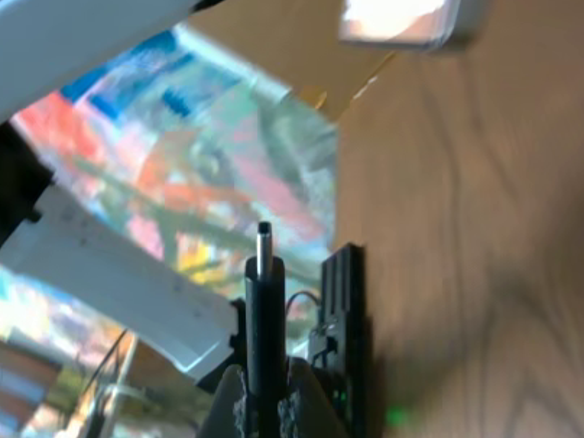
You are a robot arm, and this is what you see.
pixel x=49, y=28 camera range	24.3 cm
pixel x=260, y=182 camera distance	105.9 cm
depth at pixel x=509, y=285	39.4 cm
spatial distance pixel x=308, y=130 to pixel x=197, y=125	22.8 cm
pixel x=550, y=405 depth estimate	32.1 cm
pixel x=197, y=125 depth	95.9 cm
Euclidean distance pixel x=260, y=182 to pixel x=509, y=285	72.3 cm
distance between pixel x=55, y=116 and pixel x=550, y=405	99.2 cm
